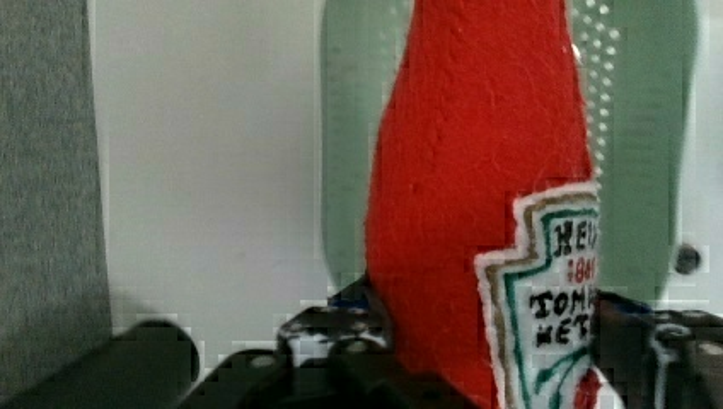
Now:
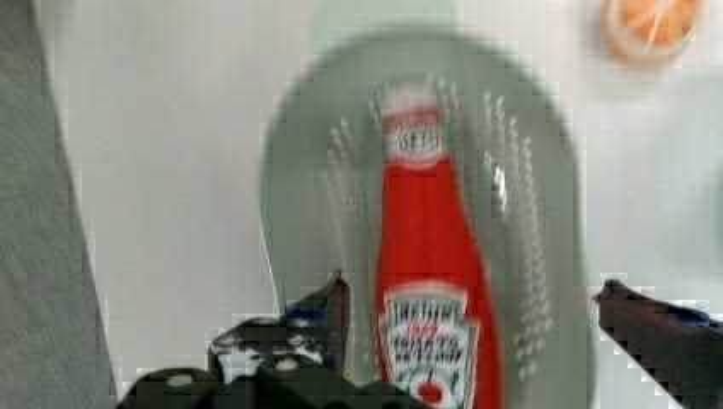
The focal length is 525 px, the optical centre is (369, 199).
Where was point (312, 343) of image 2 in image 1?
on the gripper
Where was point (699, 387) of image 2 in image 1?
on the gripper
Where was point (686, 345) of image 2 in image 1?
on the gripper
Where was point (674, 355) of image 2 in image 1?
on the gripper
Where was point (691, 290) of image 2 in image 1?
out of view
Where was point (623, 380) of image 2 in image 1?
out of view
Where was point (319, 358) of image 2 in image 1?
on the gripper
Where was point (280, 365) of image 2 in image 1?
on the gripper
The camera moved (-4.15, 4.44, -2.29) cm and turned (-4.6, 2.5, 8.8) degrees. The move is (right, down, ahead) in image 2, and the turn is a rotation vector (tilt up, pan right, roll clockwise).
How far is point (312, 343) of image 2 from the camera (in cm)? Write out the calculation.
In image 1: it moves with the camera, so can't triangulate
Depth by eye ~ 11.3 cm
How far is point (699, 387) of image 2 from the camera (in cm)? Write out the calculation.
In image 1: it moves with the camera, so can't triangulate
Depth by eye ~ 12.0 cm
